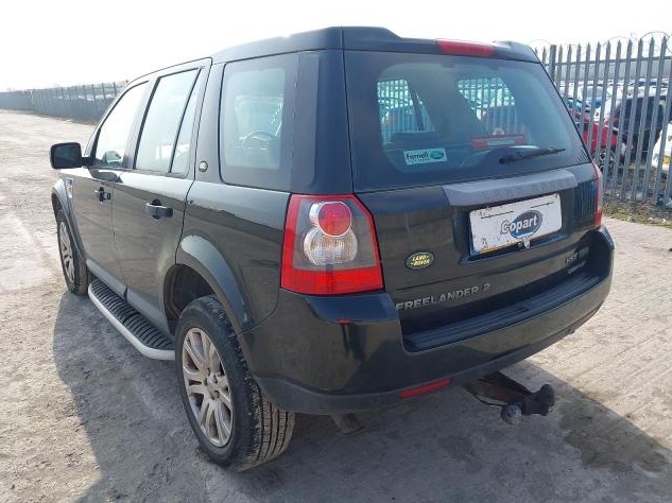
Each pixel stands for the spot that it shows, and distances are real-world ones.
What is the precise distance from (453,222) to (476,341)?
47cm

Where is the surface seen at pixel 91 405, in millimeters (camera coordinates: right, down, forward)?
(-1427, 903, 3218)

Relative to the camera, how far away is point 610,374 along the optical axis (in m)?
3.27

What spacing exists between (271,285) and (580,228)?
154 cm

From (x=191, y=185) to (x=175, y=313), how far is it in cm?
80

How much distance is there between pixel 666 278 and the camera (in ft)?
15.8

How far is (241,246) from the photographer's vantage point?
2.18 metres

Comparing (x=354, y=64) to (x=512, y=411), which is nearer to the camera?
(x=354, y=64)

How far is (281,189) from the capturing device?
205cm

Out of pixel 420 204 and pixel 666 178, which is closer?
pixel 420 204

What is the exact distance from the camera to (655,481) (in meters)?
2.40

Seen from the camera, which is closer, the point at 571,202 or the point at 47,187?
the point at 571,202

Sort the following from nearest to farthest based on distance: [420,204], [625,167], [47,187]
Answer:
1. [420,204]
2. [625,167]
3. [47,187]

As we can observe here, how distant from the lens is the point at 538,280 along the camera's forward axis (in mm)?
2462

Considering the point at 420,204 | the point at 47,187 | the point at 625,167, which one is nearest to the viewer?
the point at 420,204

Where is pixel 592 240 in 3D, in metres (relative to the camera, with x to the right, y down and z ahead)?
(1.30, -0.06, 2.78)

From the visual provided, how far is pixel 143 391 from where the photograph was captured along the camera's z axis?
3.35m

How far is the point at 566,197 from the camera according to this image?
8.21 feet

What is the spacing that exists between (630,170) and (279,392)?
29.2 feet

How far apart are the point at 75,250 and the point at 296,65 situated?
332 centimetres

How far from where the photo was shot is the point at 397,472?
254 centimetres

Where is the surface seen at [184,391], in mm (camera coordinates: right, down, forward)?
(-773, 711, 2803)

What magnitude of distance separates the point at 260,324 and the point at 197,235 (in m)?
0.62
